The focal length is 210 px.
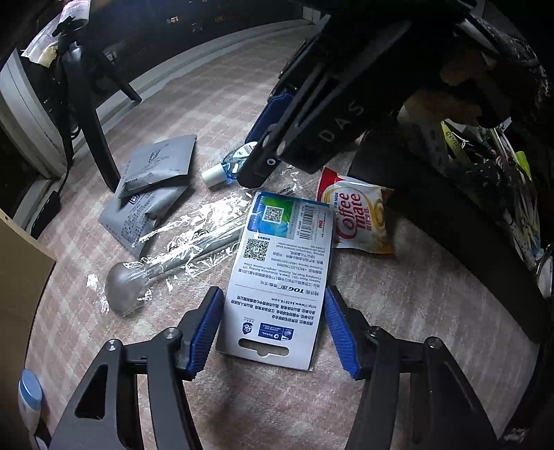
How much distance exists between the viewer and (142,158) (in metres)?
0.171

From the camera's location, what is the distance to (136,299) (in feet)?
0.395

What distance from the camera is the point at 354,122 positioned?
0.062 meters

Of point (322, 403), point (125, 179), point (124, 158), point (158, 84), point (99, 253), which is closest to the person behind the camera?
point (322, 403)

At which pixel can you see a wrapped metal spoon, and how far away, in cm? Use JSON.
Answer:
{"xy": [166, 267], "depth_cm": 13.1}

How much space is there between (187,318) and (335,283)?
89mm

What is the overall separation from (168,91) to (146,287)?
0.909ft

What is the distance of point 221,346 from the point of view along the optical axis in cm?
10.9

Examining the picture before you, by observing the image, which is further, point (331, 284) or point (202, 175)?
point (202, 175)

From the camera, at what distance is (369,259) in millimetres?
135

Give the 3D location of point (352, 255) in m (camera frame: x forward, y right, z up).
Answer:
(0.137, 0.052, -0.015)

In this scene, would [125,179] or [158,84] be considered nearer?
[125,179]

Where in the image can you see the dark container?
(478,222)

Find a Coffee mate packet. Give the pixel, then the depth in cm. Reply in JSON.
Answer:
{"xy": [357, 218], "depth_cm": 14.4}

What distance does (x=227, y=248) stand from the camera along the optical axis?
0.137 metres

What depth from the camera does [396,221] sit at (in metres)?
0.148

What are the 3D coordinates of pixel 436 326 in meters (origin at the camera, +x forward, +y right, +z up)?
(0.114, 0.119, -0.069)

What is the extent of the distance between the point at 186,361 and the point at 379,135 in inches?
6.29

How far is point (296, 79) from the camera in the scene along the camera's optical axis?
0.120 metres

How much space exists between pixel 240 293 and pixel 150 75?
37.4cm
